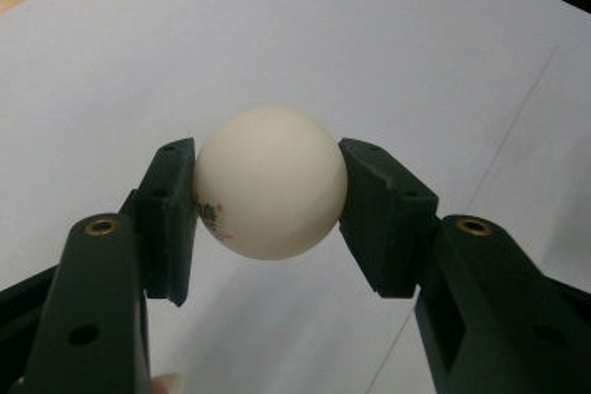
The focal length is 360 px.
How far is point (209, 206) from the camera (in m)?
0.101
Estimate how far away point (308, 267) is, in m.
0.178
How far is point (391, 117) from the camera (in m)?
0.228
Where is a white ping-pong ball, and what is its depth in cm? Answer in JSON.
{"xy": [257, 206], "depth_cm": 9.4}
